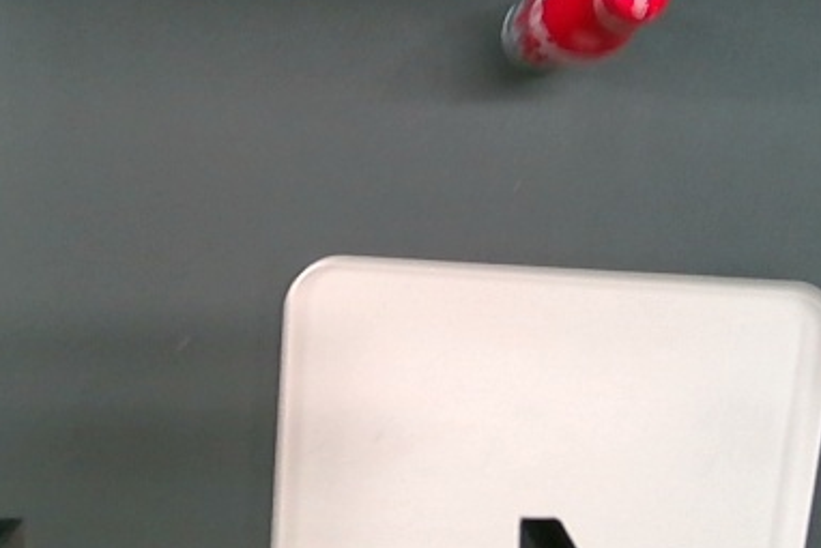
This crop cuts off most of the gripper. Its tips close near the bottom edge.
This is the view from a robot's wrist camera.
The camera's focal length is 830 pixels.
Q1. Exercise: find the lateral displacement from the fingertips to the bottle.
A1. 13.8 centimetres to the right

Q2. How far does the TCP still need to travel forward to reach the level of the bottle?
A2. ~26.1 centimetres

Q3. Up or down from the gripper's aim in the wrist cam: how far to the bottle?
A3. 13.5 centimetres up

